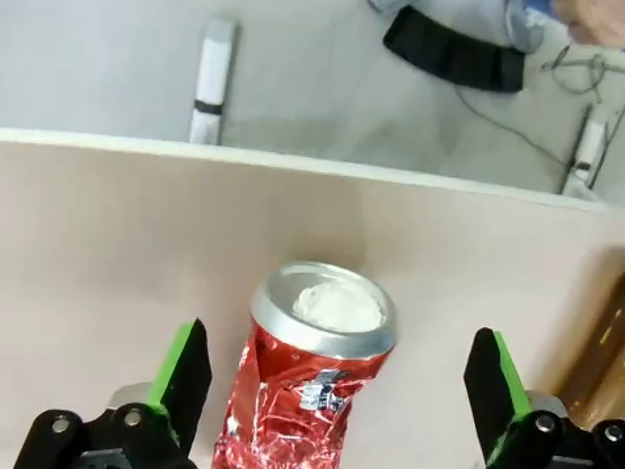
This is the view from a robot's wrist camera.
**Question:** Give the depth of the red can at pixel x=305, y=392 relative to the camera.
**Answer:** 14.1 cm

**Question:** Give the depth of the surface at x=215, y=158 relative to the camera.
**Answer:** 15.6 cm

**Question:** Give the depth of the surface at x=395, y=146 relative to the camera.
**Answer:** 104.7 cm

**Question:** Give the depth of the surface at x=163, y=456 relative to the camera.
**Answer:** 8.6 cm

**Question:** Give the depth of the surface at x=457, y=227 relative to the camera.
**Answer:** 17.8 cm

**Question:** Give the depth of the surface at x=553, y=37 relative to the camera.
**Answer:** 96.2 cm

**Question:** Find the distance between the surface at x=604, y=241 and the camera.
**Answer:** 19.2 cm

